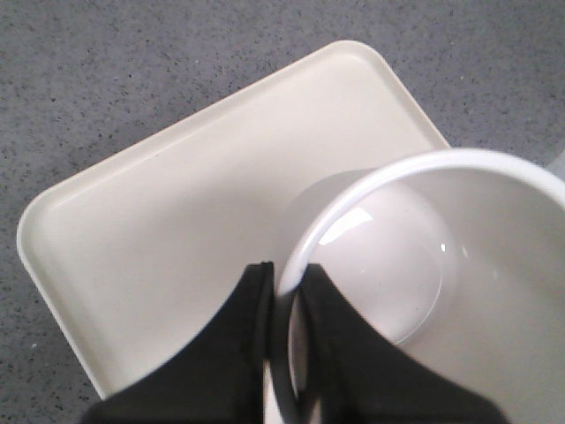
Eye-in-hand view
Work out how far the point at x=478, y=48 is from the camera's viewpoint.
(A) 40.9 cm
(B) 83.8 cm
(A) 40.9 cm
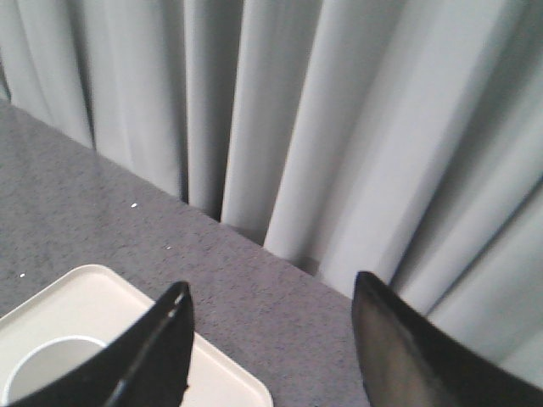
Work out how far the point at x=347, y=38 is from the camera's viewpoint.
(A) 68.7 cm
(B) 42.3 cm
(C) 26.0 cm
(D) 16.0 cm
(B) 42.3 cm
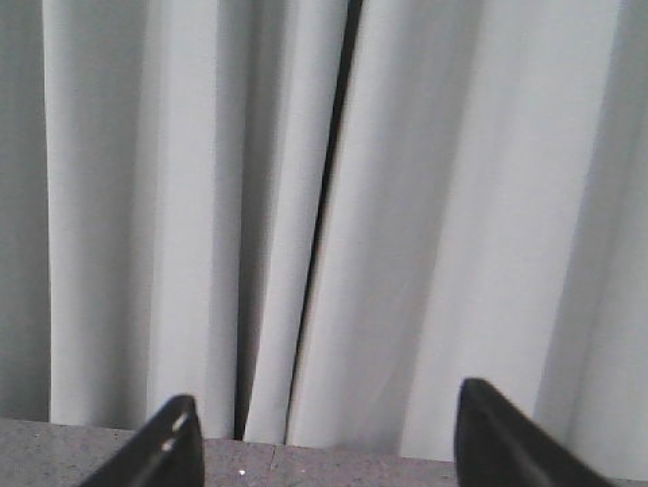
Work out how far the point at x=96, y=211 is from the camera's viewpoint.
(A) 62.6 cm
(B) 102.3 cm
(A) 62.6 cm
